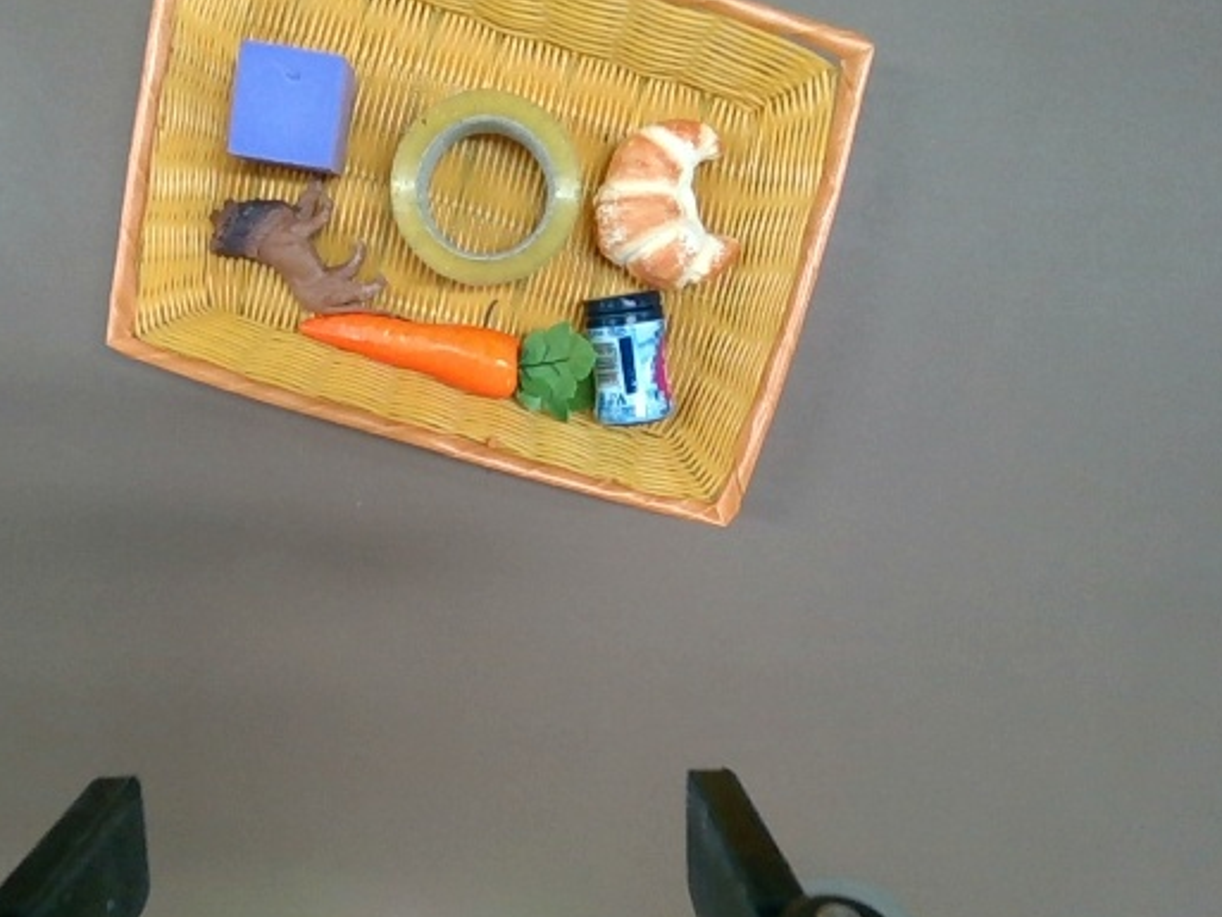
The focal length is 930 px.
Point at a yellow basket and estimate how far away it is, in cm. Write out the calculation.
Pixel: (439, 5)
Opposite edges: (142, 96), (811, 287)
Span in the image = √((811 - 142)² + (287 - 96)²) = 696 px
True span ≈ 39.4 cm
Distance = focal length × true span / span in the image = 930 × 39.4 / 696 = 52.6 cm
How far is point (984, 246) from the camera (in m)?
0.58
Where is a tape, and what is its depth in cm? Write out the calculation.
Pixel: (477, 113)
Opposite edges: (485, 91), (485, 284)
Span in the image = 284 - 91 = 193 px
True span ≈ 11.2 cm
Distance = focal length × true span / span in the image = 930 × 11.2 / 193 = 54.0 cm
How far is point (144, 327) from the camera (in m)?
0.55
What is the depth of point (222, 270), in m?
0.59
